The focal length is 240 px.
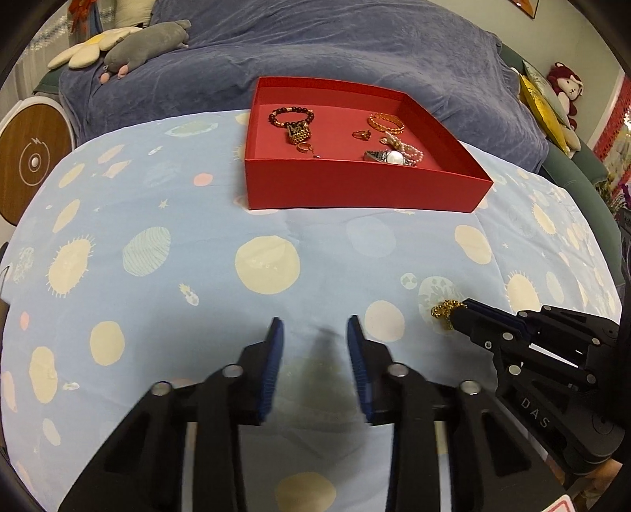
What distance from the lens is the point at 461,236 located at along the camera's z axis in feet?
0.696

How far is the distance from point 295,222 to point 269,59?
2.376ft

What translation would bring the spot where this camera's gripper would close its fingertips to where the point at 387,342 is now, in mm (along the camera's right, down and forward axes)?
(46, 16, 18)

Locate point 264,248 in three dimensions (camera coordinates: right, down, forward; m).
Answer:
(-0.038, -0.012, 0.174)

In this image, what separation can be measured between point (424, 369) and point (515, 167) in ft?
1.672

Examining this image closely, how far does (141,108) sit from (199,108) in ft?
0.775

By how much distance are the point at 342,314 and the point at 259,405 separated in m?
0.098

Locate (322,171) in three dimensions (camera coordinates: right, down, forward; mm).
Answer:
(4, -68, 168)

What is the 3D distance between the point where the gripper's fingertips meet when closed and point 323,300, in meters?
0.031

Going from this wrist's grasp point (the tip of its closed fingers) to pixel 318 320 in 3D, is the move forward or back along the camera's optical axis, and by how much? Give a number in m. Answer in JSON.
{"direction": "forward", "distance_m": 0.021}

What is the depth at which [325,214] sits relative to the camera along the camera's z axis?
200 millimetres

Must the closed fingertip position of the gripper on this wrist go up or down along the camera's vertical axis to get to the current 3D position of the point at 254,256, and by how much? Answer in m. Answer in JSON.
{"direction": "up", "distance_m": 0.041}

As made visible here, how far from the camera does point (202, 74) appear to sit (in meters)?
0.531

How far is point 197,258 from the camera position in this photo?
16.2 centimetres

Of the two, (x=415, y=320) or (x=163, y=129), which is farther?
(x=163, y=129)

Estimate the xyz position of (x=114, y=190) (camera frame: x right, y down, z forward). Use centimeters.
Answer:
(-22.1, -8.1, 18.8)

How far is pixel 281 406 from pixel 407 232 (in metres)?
0.168

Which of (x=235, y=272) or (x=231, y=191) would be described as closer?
(x=235, y=272)

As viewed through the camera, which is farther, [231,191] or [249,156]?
[231,191]

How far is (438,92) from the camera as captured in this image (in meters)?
0.629

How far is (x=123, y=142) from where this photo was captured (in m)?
0.240

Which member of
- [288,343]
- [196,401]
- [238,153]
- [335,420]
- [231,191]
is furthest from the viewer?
[238,153]

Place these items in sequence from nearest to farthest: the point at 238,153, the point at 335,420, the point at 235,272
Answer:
1. the point at 335,420
2. the point at 235,272
3. the point at 238,153

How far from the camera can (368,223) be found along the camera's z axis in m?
0.201

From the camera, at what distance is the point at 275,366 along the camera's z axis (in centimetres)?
9.1

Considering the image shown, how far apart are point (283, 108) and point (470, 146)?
1.087 ft

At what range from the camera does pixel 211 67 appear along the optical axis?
1.724ft
